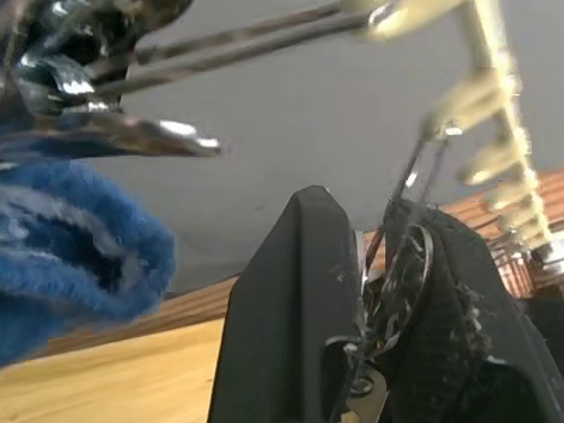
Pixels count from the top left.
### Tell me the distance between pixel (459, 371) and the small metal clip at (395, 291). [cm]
1.7 cm

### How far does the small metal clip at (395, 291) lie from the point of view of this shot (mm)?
81 mm

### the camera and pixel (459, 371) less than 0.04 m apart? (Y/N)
N

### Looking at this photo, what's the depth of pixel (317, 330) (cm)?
6.6 cm

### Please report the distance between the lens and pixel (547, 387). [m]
0.062 m

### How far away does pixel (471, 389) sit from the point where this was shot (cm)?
6.6 cm

